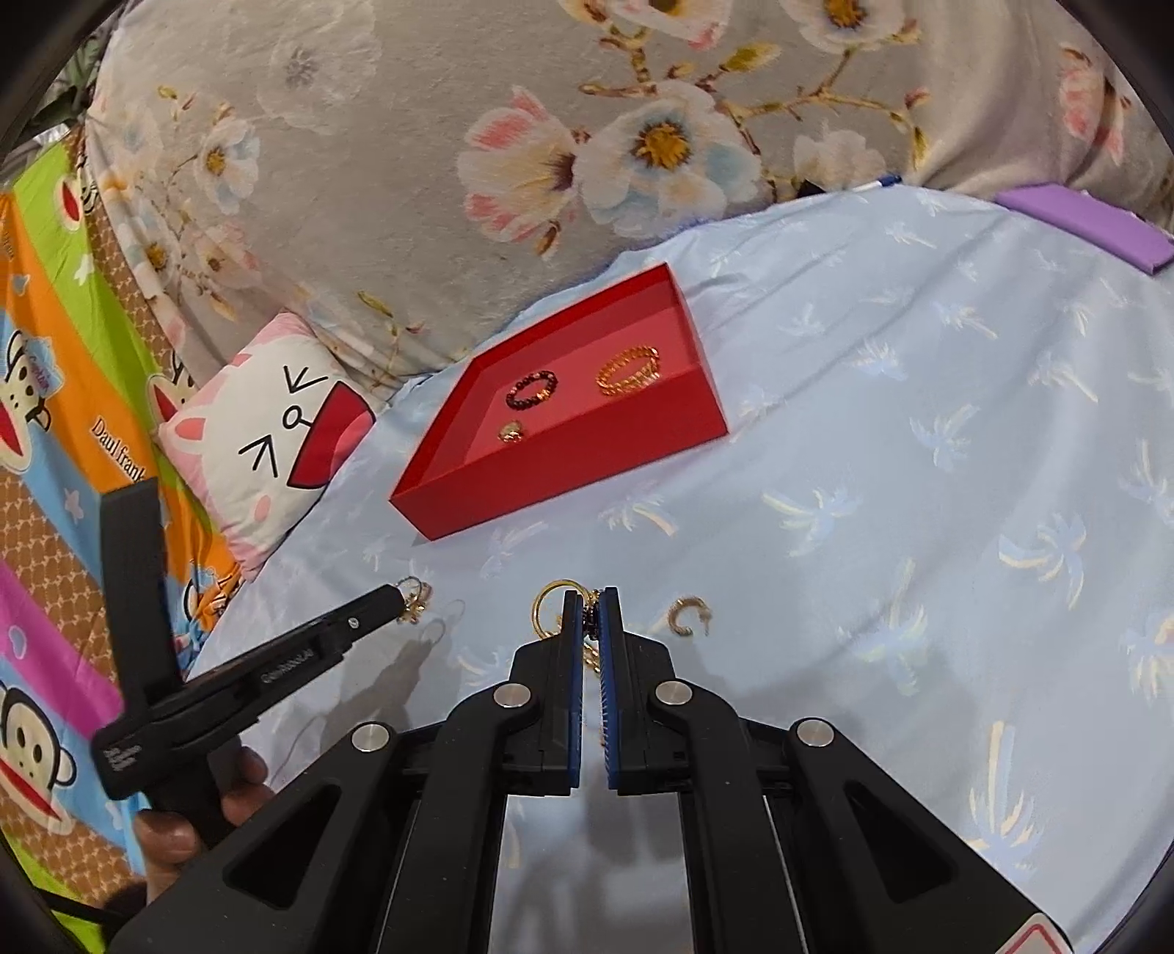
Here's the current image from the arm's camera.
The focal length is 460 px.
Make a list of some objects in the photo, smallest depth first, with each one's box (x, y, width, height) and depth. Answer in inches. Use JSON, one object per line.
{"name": "red box", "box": [390, 265, 338, 274], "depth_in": 11.1}
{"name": "gold ring", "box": [596, 346, 64, 50], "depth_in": 13.8}
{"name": "floral pillow", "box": [158, 313, 217, 265], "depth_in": 21.9}

